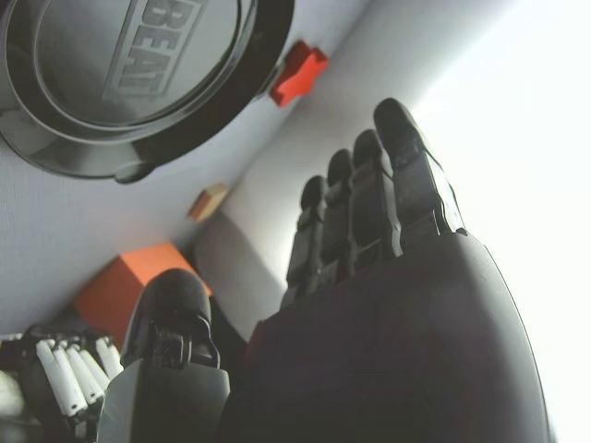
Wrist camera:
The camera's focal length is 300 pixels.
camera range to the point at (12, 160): 0.154 meters
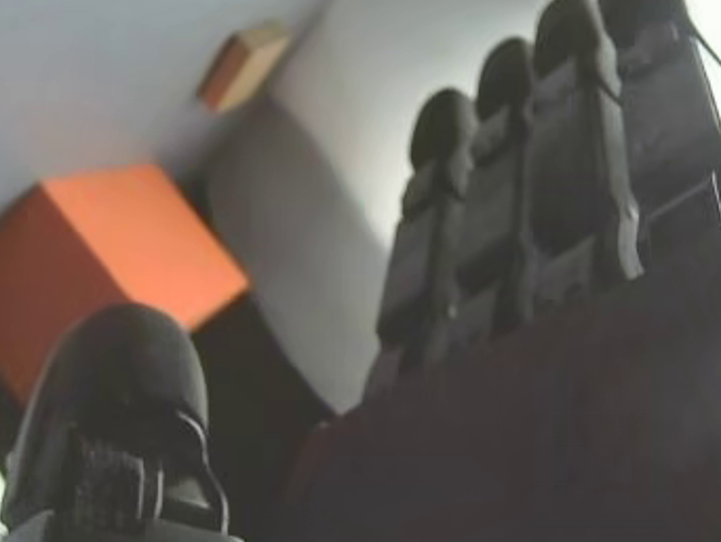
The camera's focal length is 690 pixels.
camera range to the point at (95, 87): 0.318 meters
